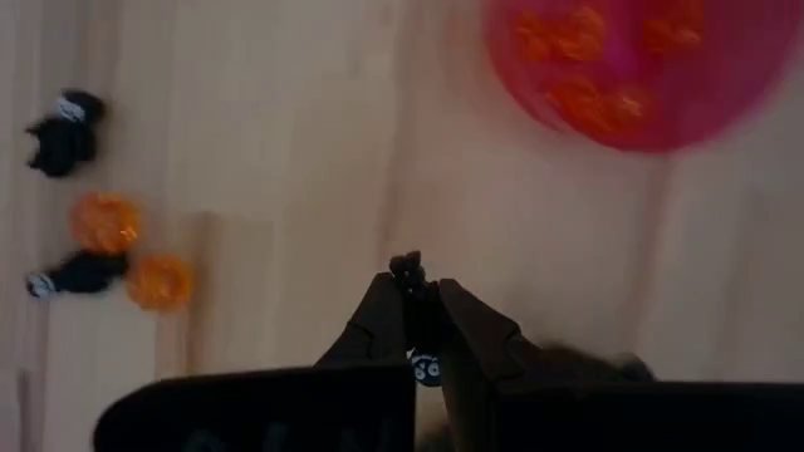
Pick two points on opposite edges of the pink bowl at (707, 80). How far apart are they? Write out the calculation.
Physical size ≈ 13.0 cm
Edge pixels: (499, 75), (778, 75)
Size in the image = 778 - 499 = 279 px
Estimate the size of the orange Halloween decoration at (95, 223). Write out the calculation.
Physical size ≈ 2.6 cm
Edge pixels: (70, 223), (138, 223)
Size in the image = 138 - 70 = 68 px
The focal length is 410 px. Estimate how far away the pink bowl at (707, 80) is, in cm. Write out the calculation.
Distance = focal length × physical size / size in the image = 410 × 13.0 / 279 = 19.1 cm
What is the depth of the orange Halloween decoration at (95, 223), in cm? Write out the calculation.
Distance = focal length × physical size / size in the image = 410 × 2.6 / 68 = 15.7 cm
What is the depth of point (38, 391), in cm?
16.9
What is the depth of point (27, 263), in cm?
16.1
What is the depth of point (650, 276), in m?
0.20
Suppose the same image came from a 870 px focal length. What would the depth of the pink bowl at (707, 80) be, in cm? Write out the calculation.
Distance = focal length × physical size / size in the image = 870 × 13.0 / 279 = 40.5 cm
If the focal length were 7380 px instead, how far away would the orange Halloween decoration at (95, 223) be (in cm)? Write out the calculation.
Distance = focal length × physical size / size in the image = 7380 × 2.6 / 68 = 282.2 cm
